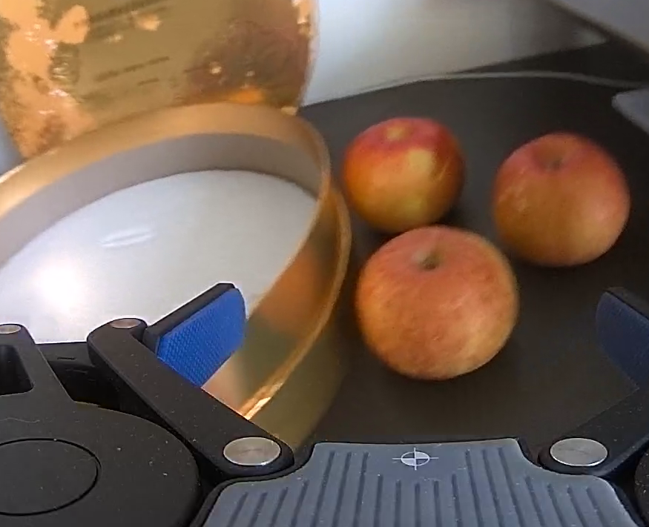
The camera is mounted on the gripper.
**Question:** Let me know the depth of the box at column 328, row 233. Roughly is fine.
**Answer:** 0.29 meters

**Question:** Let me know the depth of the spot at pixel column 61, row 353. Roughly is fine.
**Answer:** 0.09 meters

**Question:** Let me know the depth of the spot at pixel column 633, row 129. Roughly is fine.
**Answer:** 0.41 meters

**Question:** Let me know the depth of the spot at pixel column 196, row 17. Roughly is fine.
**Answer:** 0.46 meters

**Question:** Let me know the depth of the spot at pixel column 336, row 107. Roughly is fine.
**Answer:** 0.60 meters

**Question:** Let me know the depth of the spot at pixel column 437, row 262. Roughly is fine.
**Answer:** 0.26 meters

